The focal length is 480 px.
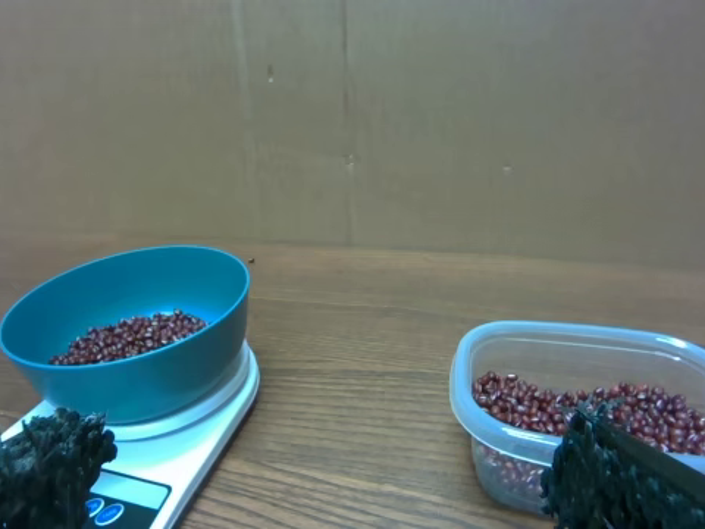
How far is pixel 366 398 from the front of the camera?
379mm

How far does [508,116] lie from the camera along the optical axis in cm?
55.1

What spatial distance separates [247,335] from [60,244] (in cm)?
43.4

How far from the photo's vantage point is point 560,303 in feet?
1.65

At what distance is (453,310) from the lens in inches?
19.56

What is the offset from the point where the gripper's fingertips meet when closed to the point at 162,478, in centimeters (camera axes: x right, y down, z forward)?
(-11.3, 9.7, 19.2)

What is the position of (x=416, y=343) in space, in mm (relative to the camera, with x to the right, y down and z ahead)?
(59, 73, 447)

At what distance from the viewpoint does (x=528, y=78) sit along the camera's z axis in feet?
1.74

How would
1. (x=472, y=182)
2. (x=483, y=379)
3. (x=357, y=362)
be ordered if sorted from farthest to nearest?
(x=472, y=182)
(x=357, y=362)
(x=483, y=379)

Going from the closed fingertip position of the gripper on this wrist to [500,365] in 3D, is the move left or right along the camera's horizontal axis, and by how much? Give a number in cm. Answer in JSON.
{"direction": "right", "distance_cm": 10.7}

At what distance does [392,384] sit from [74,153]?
0.62 meters

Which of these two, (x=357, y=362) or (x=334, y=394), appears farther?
(x=357, y=362)

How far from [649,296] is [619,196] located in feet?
0.40

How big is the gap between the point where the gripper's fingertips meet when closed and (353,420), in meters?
0.28

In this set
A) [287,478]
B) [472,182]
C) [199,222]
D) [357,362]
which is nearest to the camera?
[287,478]

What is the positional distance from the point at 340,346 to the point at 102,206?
50.7cm

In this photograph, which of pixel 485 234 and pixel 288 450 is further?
pixel 485 234

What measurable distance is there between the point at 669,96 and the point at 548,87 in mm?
120

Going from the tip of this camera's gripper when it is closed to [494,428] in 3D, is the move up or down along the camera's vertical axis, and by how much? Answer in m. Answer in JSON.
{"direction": "down", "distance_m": 0.051}

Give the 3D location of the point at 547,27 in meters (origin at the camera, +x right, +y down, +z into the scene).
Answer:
(0.206, -0.251, 0.508)

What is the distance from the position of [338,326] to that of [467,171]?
0.26 meters

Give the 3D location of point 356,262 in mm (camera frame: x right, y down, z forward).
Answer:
(4, -3, 615)

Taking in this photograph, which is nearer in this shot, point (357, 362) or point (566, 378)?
point (566, 378)

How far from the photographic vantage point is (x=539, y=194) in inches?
22.73

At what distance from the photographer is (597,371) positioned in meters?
0.33

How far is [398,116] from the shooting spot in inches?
22.79

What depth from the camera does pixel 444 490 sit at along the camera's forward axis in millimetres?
301
